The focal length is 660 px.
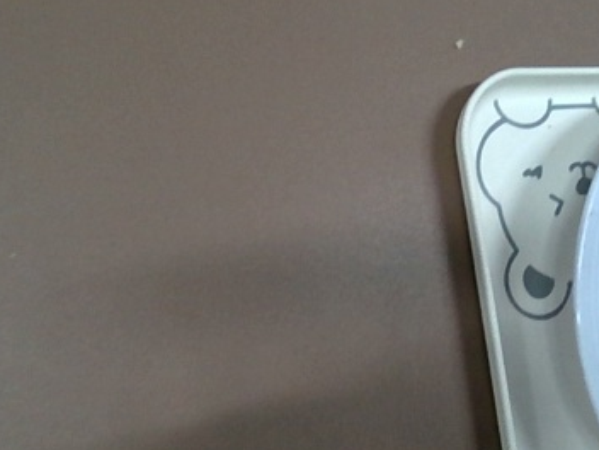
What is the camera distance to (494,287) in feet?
0.94

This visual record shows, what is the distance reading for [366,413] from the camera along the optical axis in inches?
10.31

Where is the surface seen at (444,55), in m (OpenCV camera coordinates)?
(0.065, -0.075, 0.297)

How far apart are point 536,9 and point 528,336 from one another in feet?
0.51

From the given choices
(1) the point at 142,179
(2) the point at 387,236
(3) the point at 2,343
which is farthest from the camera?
(2) the point at 387,236

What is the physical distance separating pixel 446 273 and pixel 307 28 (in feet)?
0.39

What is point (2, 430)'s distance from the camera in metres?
0.23

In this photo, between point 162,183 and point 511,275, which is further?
point 511,275

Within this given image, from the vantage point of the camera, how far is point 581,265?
25.8cm

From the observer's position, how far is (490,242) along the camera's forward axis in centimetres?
28.9

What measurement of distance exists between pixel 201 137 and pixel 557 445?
20.6 cm

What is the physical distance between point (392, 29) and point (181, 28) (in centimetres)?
8.9

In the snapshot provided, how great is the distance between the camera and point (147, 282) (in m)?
0.25

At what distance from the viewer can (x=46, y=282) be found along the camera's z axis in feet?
0.78

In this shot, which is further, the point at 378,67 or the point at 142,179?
the point at 378,67

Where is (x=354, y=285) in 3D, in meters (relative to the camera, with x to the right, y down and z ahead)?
(0.023, 0.025, 0.269)

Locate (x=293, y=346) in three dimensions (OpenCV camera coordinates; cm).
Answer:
(-0.2, 4.8, 25.8)

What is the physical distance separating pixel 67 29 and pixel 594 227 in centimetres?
21.7

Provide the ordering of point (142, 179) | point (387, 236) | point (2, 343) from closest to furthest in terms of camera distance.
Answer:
point (2, 343) → point (142, 179) → point (387, 236)

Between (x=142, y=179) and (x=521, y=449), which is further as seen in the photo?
(x=521, y=449)

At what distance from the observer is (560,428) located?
286 mm

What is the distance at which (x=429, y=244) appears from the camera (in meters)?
0.28

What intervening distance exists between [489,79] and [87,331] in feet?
0.63
